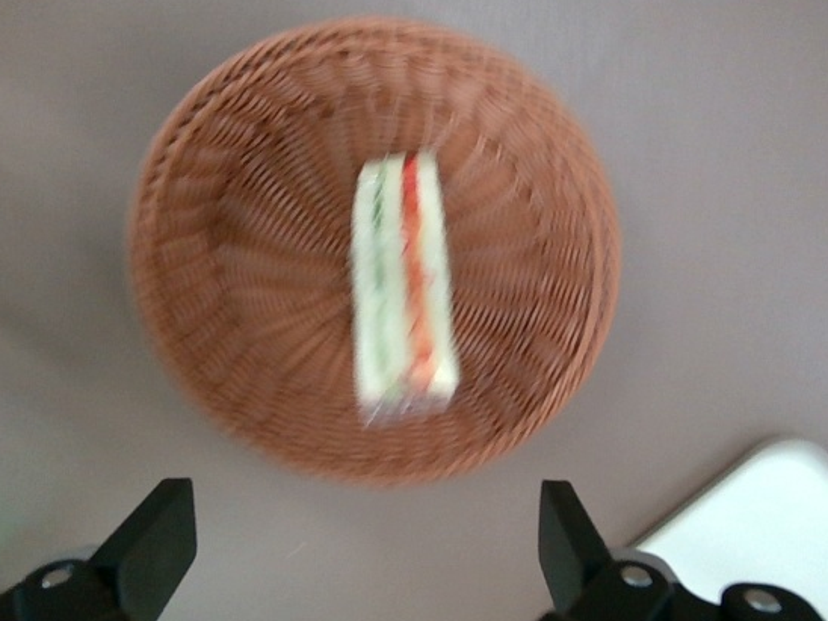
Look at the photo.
Question: If a lid made to fit the sandwich were put over the basket at (x=230, y=233), would it be too small?
Answer: yes

Question: If only a small saucer is free to put one down on, which would fit on it more easily, the basket at (x=230, y=233) or the sandwich?
Answer: the sandwich

